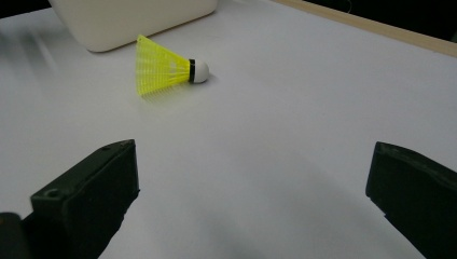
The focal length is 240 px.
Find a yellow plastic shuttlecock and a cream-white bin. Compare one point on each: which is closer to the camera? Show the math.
Yellow plastic shuttlecock: pixel (165, 70), depth: about 25.9 cm
Cream-white bin: pixel (105, 23), depth: about 32.0 cm
Compare the depths: 25.9 < 32.0
Closer to the camera: yellow plastic shuttlecock
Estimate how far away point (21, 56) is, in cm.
35.8
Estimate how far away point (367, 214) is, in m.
0.160
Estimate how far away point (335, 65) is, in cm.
28.9
